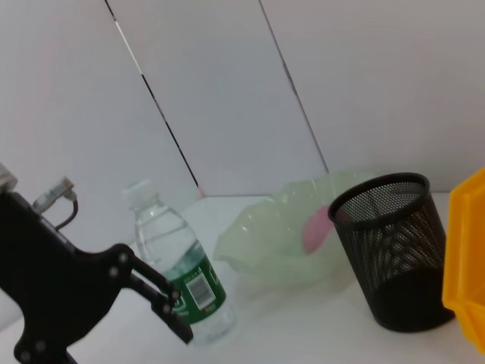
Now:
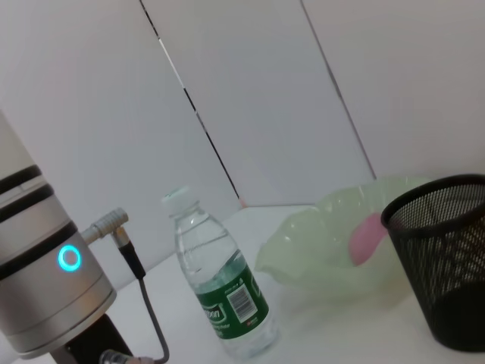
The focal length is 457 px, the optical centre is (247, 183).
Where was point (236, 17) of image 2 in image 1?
[196, 11]
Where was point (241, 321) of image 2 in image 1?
[200, 307]
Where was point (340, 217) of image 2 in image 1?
[295, 208]
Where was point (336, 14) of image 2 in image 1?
[293, 14]
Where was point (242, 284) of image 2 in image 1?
[201, 273]
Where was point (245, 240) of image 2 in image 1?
[203, 229]
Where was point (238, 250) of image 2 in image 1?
[197, 241]
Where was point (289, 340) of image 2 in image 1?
[244, 325]
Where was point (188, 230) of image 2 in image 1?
[148, 222]
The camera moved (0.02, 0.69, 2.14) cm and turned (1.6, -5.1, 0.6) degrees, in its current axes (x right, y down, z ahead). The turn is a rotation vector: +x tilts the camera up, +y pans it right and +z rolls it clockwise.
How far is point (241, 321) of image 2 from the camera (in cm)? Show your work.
Match in image 1: (200, 307)
Lens distortion: small
Without the rotation = (200, 307) rotated by (-1.6, 5.1, -0.6) degrees = (242, 320)
Shift in x = 242 - 241 = 1 px, too small to triangulate
Depth by eye ≈ 43.7 cm
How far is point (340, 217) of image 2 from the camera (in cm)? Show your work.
Match in image 1: (295, 208)
Lens distortion: small
Without the rotation = (295, 208) rotated by (-1.6, 5.1, -0.6) degrees = (337, 221)
Shift in y = 221 - 217 = 4 px, too small to triangulate
Depth by eye ≈ 58.9 cm
